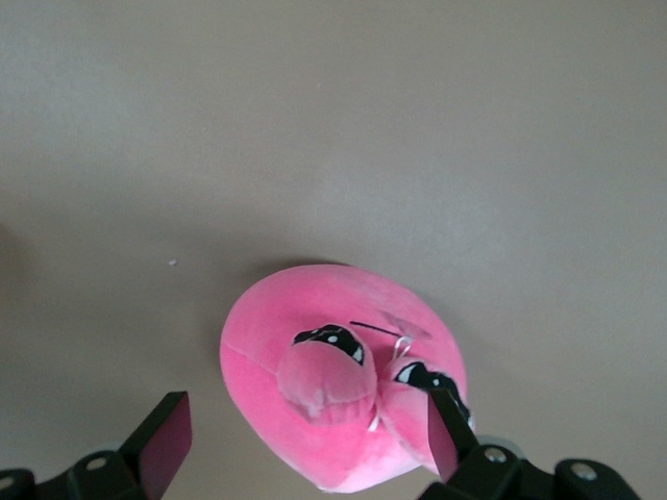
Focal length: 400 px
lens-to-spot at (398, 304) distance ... 272 mm
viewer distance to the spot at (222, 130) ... 358 mm
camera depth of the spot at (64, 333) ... 373 mm
